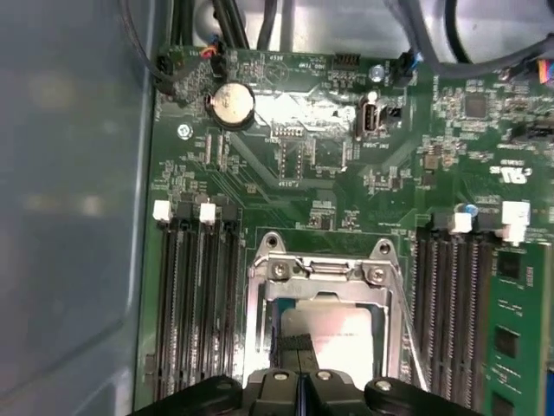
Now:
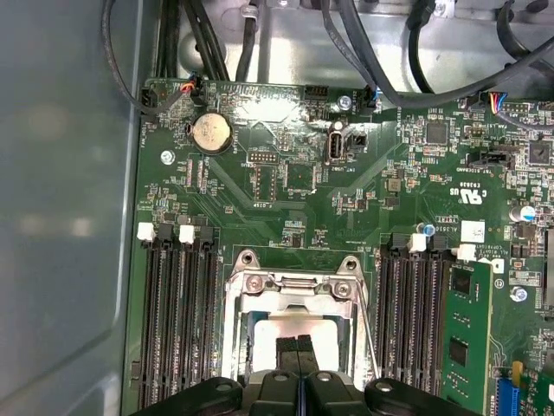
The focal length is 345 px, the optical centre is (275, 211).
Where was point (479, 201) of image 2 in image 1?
[522, 180]
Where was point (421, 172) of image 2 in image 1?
[459, 149]
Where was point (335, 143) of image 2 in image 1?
[369, 115]
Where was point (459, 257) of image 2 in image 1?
[505, 239]
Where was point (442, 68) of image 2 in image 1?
[479, 39]
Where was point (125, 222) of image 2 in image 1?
[138, 203]
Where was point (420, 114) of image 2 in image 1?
[458, 87]
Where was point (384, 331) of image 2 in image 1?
[422, 321]
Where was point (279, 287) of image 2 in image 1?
[307, 272]
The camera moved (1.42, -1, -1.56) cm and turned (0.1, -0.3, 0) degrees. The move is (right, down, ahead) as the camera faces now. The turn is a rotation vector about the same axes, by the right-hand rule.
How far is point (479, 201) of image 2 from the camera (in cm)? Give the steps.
Same point in image 1: (522, 180)
Lens distortion: small
With the camera's turn undone = (522, 180) rotated by (-0.1, 0.3, 0) degrees = (525, 180)
Shift in x = 525 - 479 = 46 px
Pixels from centre = 525 - 275 = 250 px
Depth = (focal length * move right - pixels from centre * move ahead) / shift = (345 * 1.42 - 250 * (-1.56)) / 46 = (489.9 - (-390)) / 46 = 879.9 / 46 = 19.1 cm
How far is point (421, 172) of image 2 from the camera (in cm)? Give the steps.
Same point in image 1: (459, 149)
Lens distortion: small
With the camera's turn undone = (459, 149) rotated by (-0.1, 0.3, 0) degrees = (461, 149)
Shift in x = 461 - 421 = 40 px
Pixels from centre = 461 - 275 = 186 px
Depth = (focal length * move right - pixels from centre * move ahead) / shift = (345 * 1.42 - 186 * (-1.56)) / 40 = (489.9 - (-290.16)) / 40 = 780.06 / 40 = 19.5 cm
